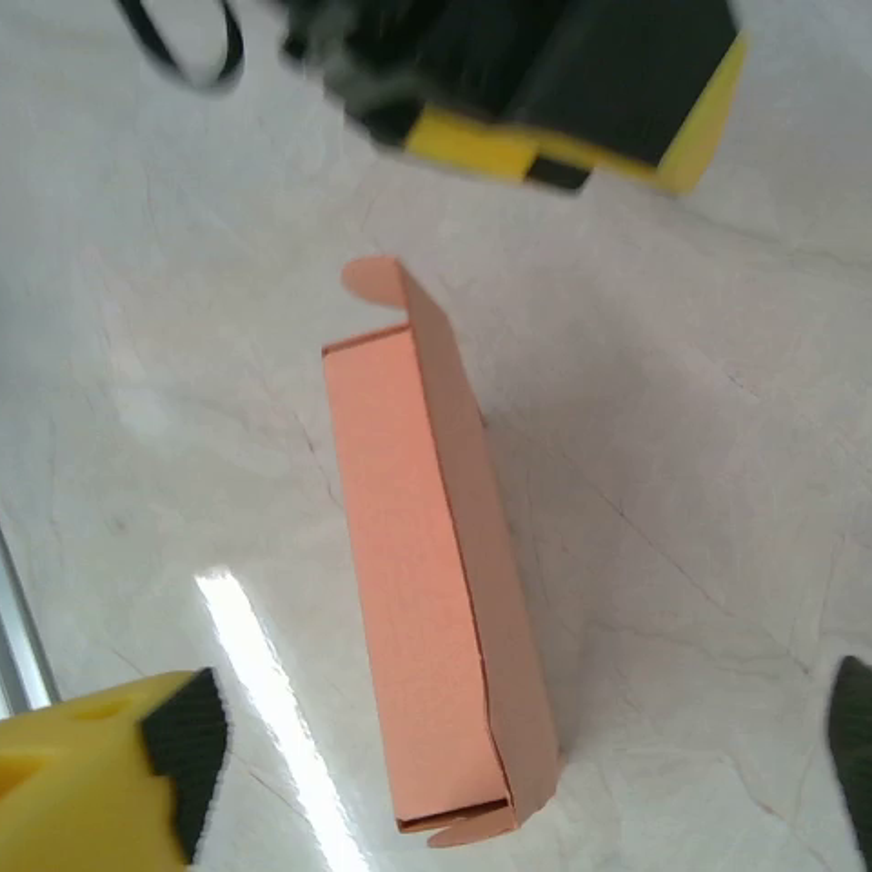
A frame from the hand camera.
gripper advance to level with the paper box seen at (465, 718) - 2.9 in
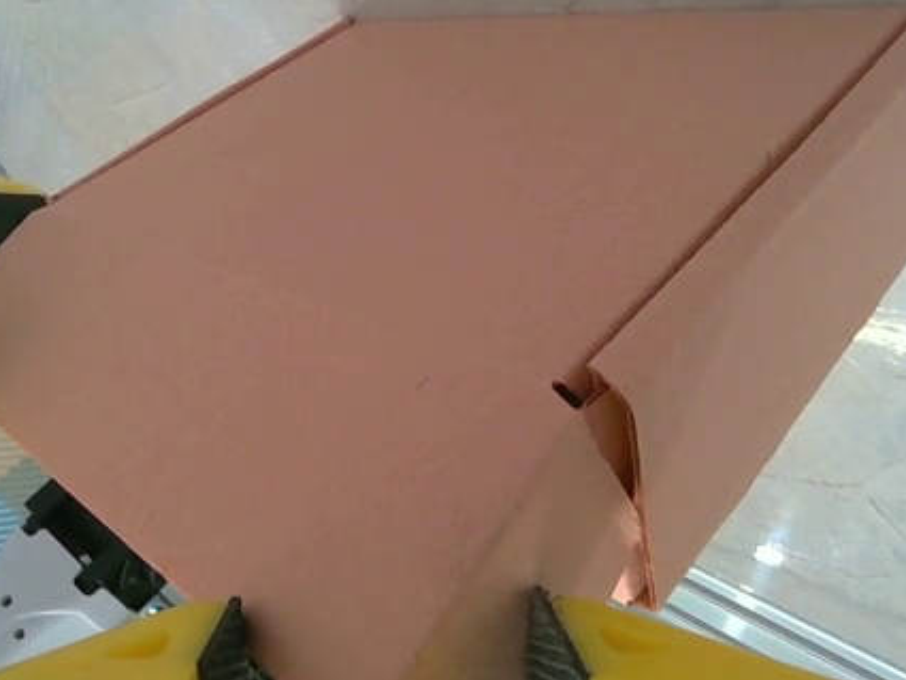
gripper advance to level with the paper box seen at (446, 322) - 1.3 in
